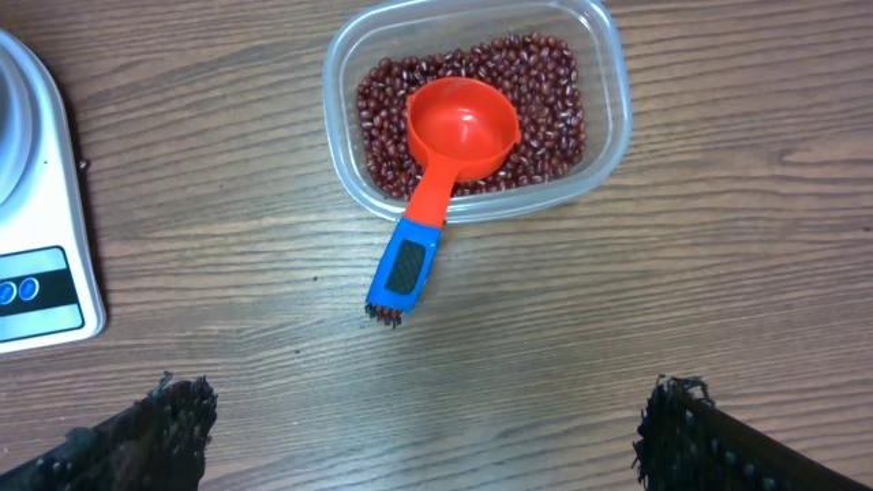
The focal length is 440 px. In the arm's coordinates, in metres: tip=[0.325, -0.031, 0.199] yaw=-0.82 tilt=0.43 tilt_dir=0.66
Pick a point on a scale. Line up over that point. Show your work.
Scale: at (52, 313)
Going straight down, the gripper lands at: (422, 294)
Error right in the picture ≈ -0.240 m
Error up in the picture ≈ -0.011 m
Picture right, in the arm's axes = (cos(yaw), sin(yaw)) = (cos(-0.82), sin(-0.82)) = (0.682, -0.731)
Picture up, in the arm's axes = (-sin(yaw), cos(yaw)) = (0.731, 0.682)
Move = error right · picture right + error up · picture up = -0.240 · (0.682, -0.731) + (-0.011) · (0.731, 0.682) = (-0.172, 0.168) m
Goal = tip + move = (0.325, -0.031) + (-0.172, 0.168) = (0.153, 0.137) m
Length of the move = √((-0.172)² + 0.168²) = 0.240 m
Lined up before the move (within 0.02 m)? 0.240 ≥ 0.02, so no
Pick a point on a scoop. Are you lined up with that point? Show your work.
Scoop: at (461, 117)
Going straight down, the gripper lands at: (422, 294)
Error right in the picture ≈ 0.023 m
Error up in the picture ≈ 0.113 m
Picture right, in the arm's axes = (cos(yaw), sin(yaw)) = (cos(-0.82), sin(-0.82)) = (0.682, -0.731)
Picture up, in the arm's axes = (-sin(yaw), cos(yaw)) = (0.731, 0.682)
Move = error right · picture right + error up · picture up = 0.023 · (0.682, -0.731) + 0.113 · (0.731, 0.682) = (0.098, 0.060) m
Goal = tip + move = (0.325, -0.031) + (0.098, 0.060) = (0.423, 0.029) m
Length of the move = √(0.098² + 0.060²) = 0.115 m
Lined up (within 0.02 m)? 0.115 ≥ 0.02, so no
